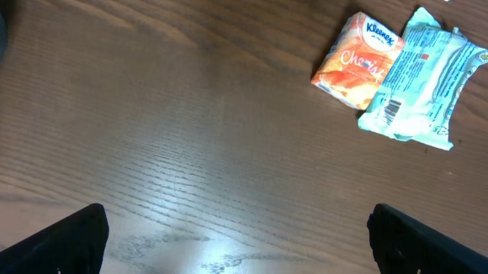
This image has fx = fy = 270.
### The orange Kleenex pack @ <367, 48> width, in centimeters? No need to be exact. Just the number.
5

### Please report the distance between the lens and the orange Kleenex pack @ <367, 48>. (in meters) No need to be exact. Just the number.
0.24

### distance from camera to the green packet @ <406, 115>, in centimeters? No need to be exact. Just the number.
25

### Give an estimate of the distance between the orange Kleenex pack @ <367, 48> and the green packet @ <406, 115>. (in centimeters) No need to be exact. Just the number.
7

